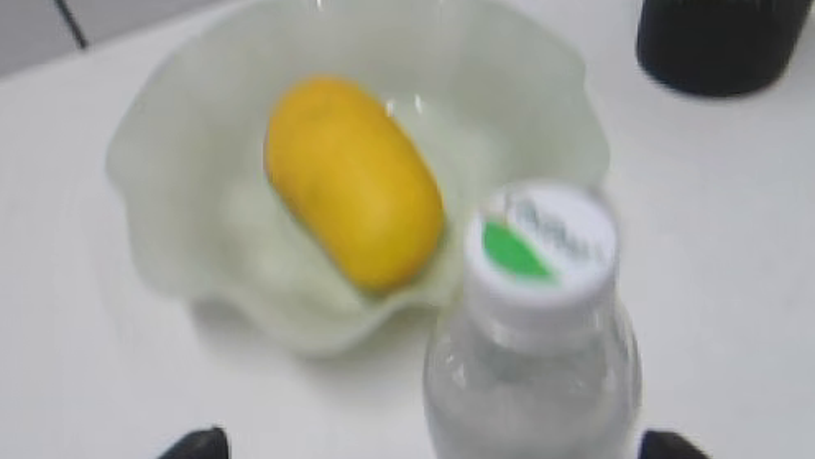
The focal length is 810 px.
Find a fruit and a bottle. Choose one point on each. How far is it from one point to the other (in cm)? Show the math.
Fruit: at (342, 165), depth ≈ 33.5 cm
Bottle: at (533, 370), depth ≈ 18.3 cm
Gap in the image plane ≈ 8.7 cm
Depth gap = 33.5 - 18.3 = 15.2 cm
Straight-line distance = √(gap in the image plane² + depth gap²) = √(8.7² + 15.2²) = 17.5 cm
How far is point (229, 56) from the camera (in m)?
0.394
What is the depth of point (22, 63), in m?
0.465
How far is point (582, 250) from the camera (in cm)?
15.8
